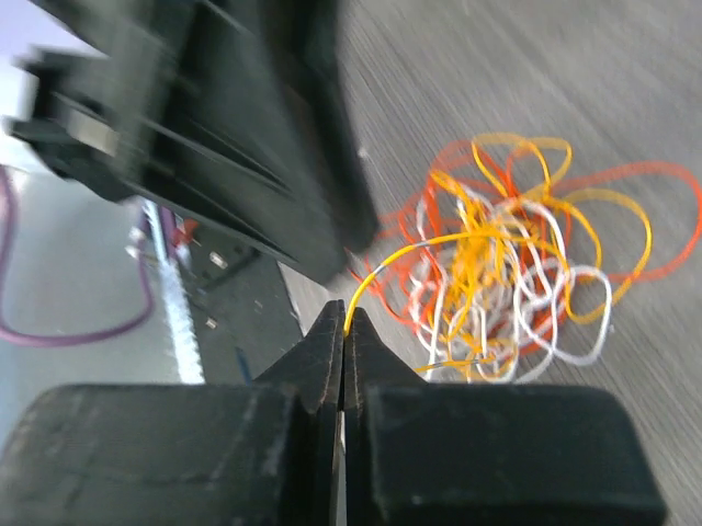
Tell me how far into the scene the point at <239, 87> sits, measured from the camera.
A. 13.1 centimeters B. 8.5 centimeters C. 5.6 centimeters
A
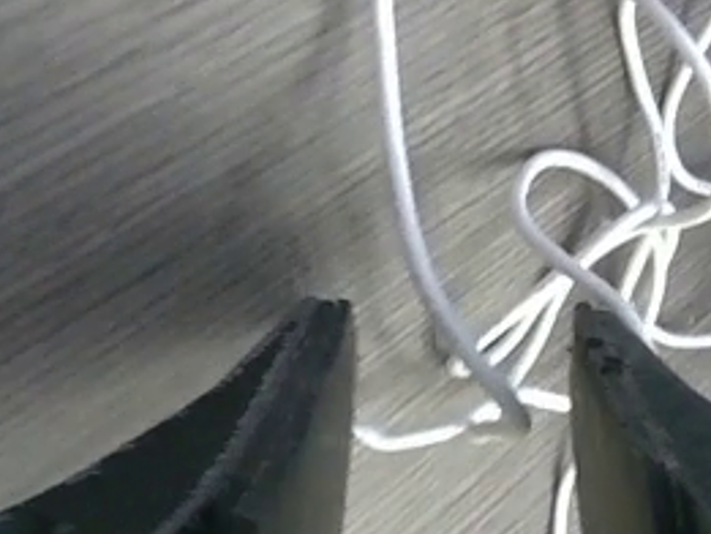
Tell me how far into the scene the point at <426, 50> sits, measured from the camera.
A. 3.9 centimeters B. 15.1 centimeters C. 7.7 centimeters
B
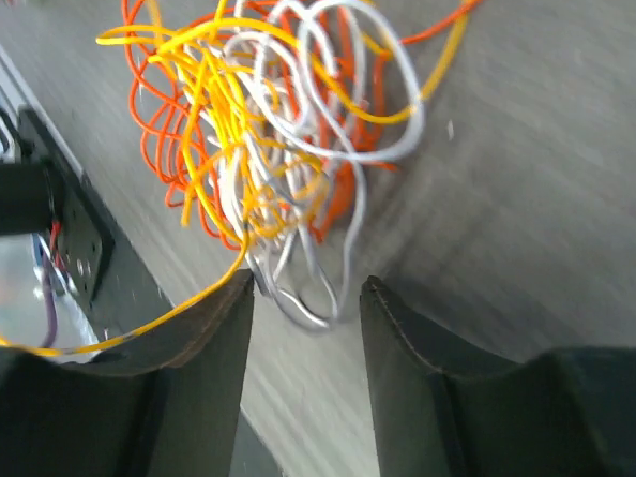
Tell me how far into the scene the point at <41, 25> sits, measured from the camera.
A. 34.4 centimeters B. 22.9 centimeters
A
